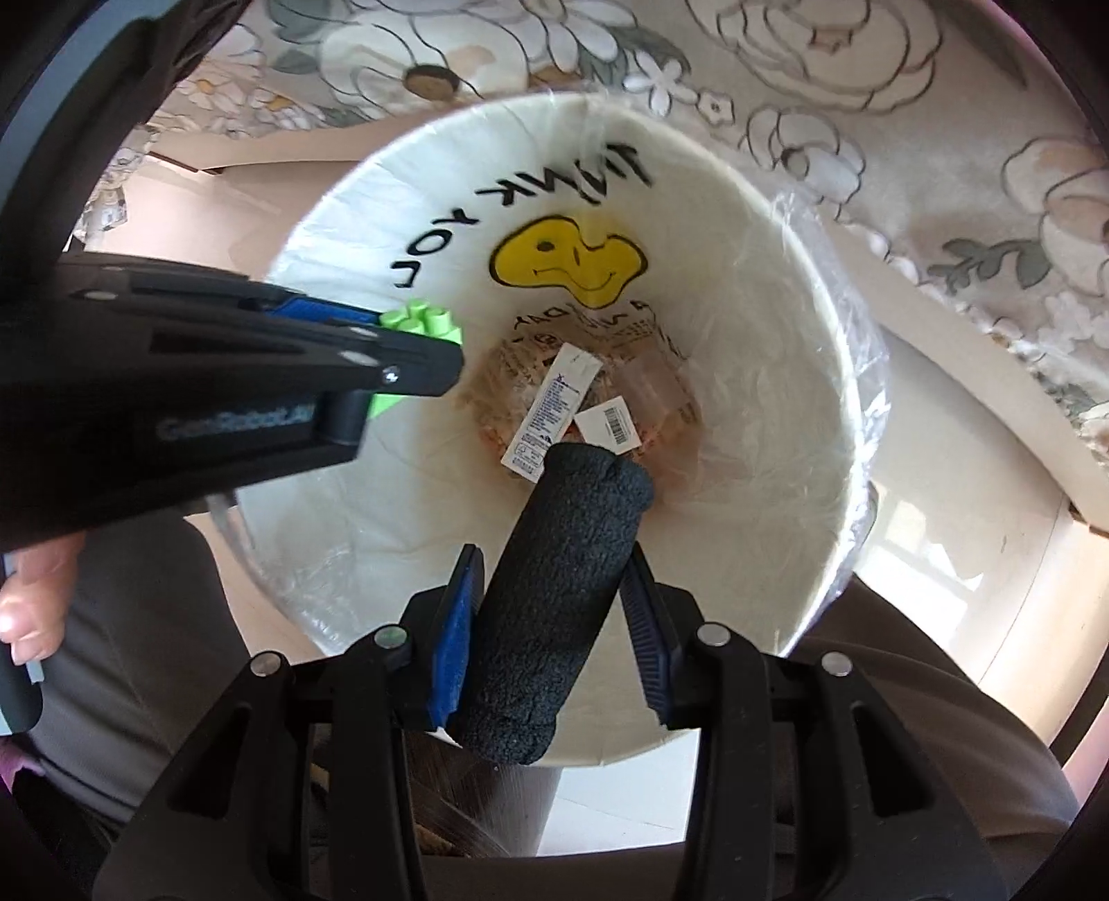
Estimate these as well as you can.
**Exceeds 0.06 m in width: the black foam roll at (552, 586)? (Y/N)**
N

